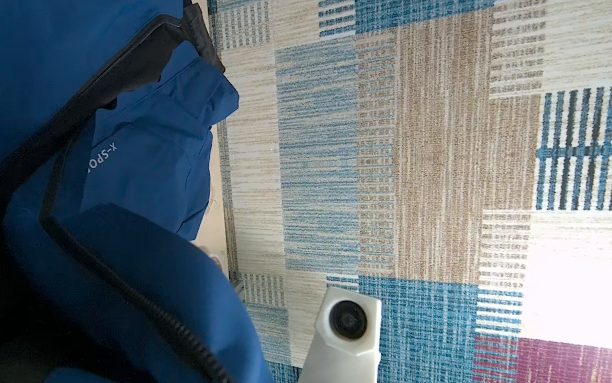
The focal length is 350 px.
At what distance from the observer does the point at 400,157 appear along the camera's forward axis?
0.634 m

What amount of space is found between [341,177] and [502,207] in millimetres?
250

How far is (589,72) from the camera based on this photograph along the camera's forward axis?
565 millimetres

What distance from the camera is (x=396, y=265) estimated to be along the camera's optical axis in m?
0.661

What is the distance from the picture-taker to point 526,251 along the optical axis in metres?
0.613

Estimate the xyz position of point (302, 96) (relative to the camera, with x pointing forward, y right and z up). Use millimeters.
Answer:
(659, -15, 161)

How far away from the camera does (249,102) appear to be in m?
0.681

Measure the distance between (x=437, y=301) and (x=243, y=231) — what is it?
383 millimetres

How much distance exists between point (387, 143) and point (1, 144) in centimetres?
54.8

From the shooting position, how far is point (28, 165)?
23.5 cm

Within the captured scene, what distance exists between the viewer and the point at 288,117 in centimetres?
66.9

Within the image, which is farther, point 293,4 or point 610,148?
point 293,4

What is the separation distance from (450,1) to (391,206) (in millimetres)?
304

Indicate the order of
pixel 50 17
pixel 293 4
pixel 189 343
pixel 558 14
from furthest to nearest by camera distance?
pixel 293 4
pixel 558 14
pixel 50 17
pixel 189 343

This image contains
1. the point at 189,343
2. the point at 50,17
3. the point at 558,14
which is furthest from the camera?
the point at 558,14

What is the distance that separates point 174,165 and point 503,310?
0.574 metres

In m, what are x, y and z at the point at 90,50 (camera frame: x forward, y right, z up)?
(0.278, -0.187, 0.114)

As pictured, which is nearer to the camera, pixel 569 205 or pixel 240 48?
pixel 569 205

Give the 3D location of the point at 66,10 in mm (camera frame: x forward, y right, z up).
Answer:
(249, -188, 133)

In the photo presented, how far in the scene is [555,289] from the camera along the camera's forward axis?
2.005 ft

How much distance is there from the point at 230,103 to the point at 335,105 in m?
0.229

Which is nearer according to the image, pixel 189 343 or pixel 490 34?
pixel 189 343

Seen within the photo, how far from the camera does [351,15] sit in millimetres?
623
